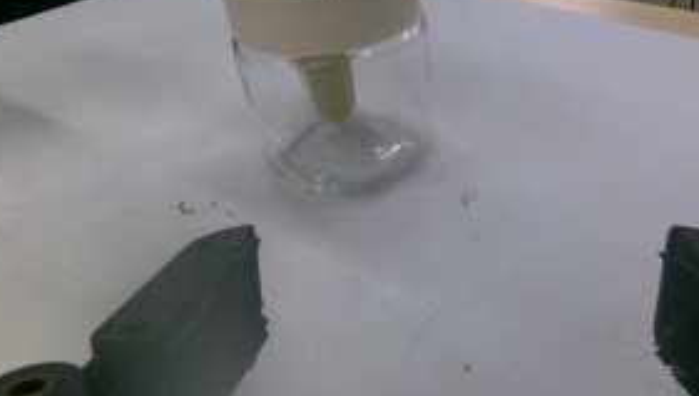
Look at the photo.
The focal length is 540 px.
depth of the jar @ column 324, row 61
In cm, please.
21 centimeters
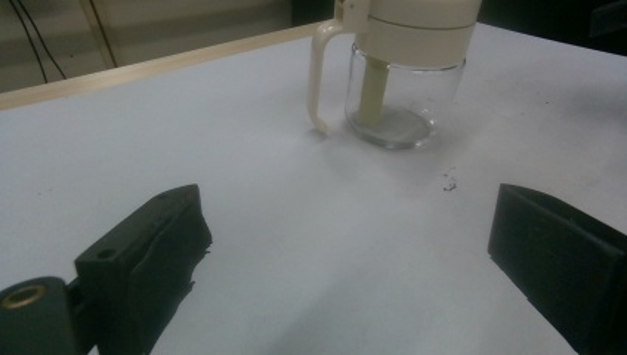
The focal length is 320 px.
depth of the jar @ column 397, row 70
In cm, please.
22 centimeters
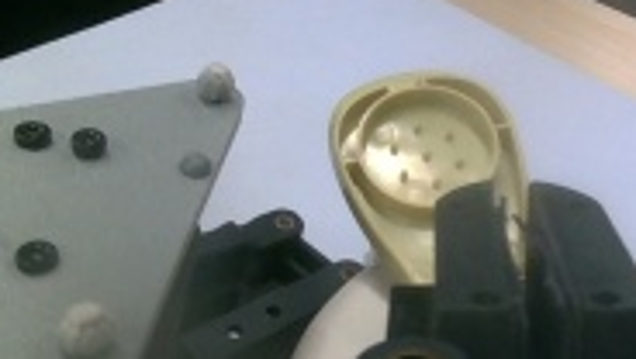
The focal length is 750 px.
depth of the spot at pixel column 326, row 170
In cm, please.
34 centimeters
